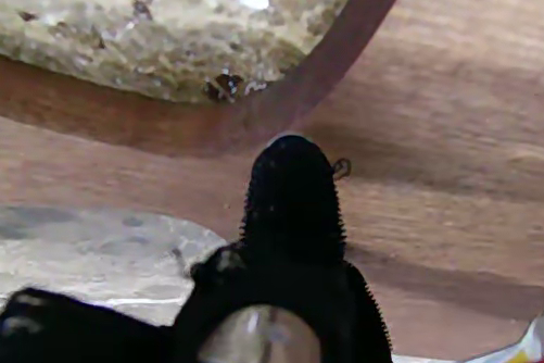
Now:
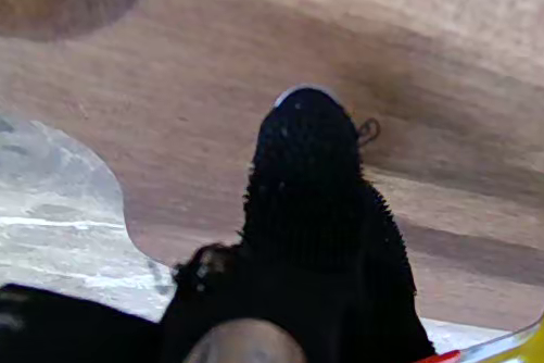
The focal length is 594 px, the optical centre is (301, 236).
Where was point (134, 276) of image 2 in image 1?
hidden
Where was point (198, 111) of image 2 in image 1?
hidden
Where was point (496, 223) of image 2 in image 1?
out of view
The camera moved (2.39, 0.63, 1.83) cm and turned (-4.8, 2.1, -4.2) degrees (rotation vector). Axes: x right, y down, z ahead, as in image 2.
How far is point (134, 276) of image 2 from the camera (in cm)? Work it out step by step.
Same point in image 1: hidden, so can't triangulate
Estimated depth ≈ 26.7 cm
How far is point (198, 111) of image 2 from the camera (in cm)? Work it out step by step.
Same point in image 1: hidden, so can't triangulate
Estimated depth ≈ 12.8 cm
